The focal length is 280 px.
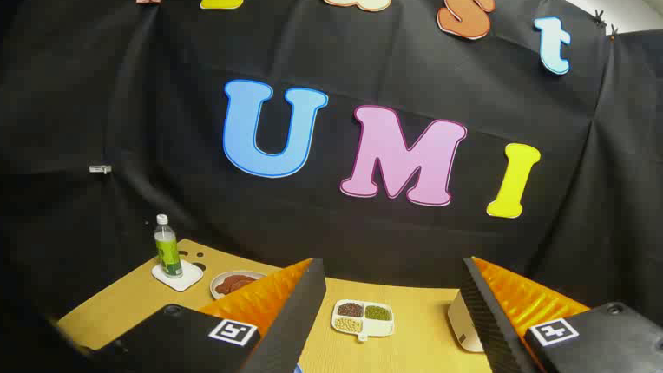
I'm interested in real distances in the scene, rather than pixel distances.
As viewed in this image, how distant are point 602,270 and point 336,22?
1.394m

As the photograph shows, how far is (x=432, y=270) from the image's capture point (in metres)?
0.905

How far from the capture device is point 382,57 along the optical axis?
71.2 cm

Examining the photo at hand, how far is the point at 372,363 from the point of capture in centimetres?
51.5

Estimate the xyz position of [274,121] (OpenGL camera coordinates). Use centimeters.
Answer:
(-17.2, 21.1, -80.2)

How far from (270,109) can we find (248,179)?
25.5cm

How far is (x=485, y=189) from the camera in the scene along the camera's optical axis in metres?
0.804

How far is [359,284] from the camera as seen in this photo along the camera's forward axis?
0.887 metres

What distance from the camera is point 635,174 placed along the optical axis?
56.0 centimetres

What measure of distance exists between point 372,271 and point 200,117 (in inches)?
31.57

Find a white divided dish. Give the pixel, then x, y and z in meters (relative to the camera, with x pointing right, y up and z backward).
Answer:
[363, 318], at (0.061, -0.402, -0.675)

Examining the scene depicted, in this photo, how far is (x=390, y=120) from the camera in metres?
0.762

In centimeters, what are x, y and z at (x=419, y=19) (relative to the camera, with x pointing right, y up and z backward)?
(23.3, 55.8, -66.5)

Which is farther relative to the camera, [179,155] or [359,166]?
[179,155]

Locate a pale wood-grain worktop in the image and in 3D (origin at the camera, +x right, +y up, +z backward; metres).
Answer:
(427, 356), at (0.186, -0.471, -0.528)

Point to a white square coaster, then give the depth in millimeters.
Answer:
(177, 275), 715 millimeters

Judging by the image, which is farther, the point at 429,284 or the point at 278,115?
the point at 429,284

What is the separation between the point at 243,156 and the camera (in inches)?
33.34

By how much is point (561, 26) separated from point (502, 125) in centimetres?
53.3
